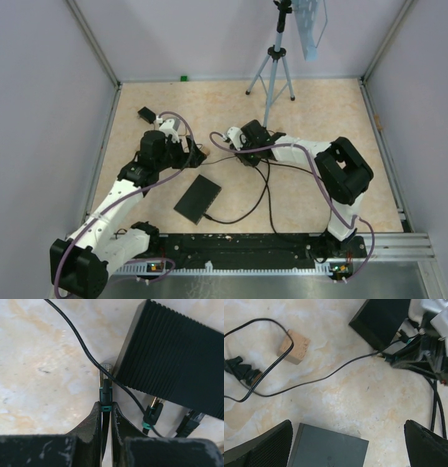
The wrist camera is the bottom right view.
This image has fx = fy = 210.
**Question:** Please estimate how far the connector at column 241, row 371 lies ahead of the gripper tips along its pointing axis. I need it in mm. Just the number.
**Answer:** 99

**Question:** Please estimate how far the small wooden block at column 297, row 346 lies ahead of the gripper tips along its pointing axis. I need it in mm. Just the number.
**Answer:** 132

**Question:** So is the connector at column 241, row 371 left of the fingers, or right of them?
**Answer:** left

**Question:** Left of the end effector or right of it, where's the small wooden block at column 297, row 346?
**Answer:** left

